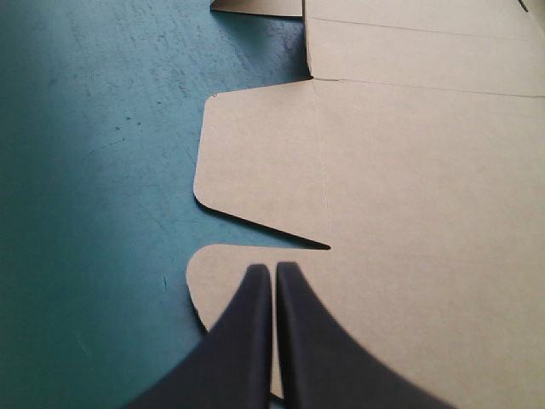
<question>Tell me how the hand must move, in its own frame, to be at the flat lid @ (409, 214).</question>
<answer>0.106 m right, 0.062 m down and 0.187 m forward.</answer>
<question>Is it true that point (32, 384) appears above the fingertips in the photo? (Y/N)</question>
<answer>N.</answer>
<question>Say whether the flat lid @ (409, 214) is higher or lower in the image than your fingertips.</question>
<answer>Higher.</answer>
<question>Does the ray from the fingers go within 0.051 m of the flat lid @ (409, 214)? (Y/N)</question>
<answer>N.</answer>
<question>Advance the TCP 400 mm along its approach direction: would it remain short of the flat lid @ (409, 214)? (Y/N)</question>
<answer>N.</answer>
